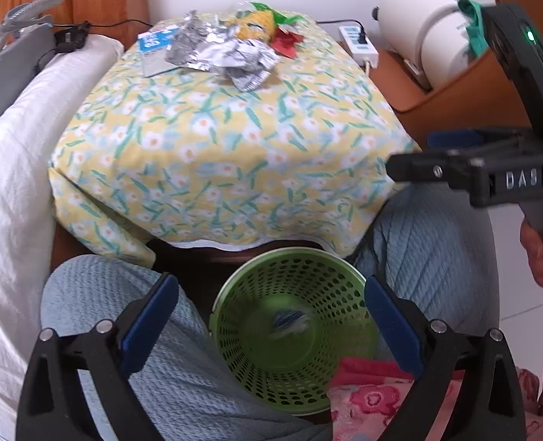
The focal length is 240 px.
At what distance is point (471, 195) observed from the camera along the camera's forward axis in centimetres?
7.3

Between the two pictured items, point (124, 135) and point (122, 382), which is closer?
point (122, 382)

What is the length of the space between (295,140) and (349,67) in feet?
0.624

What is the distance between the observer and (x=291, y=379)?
0.415 metres

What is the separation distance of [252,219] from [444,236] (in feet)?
0.786

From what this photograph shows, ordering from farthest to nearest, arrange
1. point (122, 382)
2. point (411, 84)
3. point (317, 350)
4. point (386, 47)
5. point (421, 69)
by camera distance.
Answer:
1. point (386, 47)
2. point (317, 350)
3. point (411, 84)
4. point (421, 69)
5. point (122, 382)

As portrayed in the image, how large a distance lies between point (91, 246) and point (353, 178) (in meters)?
0.317

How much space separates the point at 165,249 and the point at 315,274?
27.3 centimetres

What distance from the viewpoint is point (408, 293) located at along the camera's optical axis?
243 millimetres

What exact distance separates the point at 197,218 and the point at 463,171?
266mm

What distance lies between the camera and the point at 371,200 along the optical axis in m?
0.267

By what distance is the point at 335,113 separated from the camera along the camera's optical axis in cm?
21.1

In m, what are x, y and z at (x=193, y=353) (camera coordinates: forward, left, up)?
(0.184, 0.071, -0.122)

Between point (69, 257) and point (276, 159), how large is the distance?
26.6 centimetres

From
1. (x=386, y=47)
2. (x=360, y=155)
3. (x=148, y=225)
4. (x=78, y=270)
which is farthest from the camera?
(x=386, y=47)

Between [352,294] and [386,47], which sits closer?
[352,294]

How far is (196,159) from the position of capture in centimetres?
19.9

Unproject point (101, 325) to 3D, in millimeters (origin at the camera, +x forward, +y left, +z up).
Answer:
(62, 61, -38)

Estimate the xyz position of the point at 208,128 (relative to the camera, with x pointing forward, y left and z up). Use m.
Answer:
(0.188, 0.054, 0.079)

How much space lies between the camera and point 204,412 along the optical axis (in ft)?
0.442

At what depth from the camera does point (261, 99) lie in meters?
0.211

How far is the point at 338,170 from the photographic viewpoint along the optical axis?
23.1cm

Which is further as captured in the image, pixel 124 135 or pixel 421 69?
pixel 421 69
